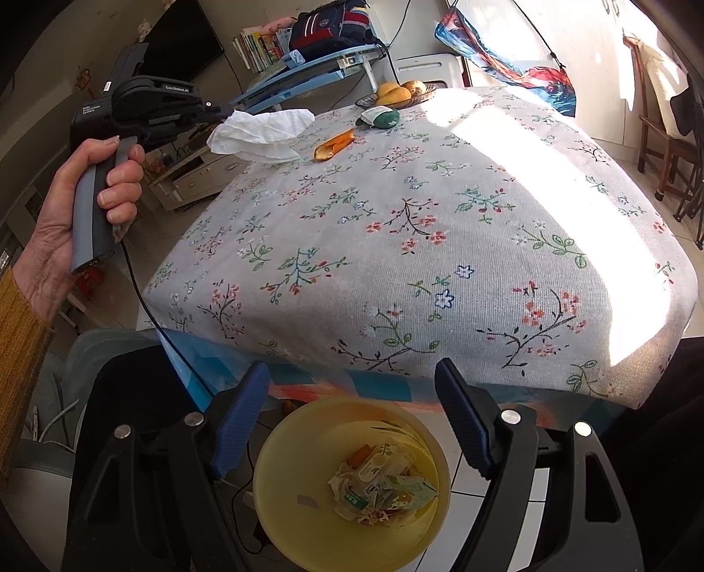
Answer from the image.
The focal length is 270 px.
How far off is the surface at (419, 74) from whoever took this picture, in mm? Approx. 852 millimetres.
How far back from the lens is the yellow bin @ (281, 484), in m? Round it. Approx. 0.27 metres.
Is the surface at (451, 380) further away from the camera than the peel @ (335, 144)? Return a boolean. False
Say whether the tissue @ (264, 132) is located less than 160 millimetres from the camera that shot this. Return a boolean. False
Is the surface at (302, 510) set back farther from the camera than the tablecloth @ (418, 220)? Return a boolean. True
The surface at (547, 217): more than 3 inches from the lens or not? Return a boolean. True
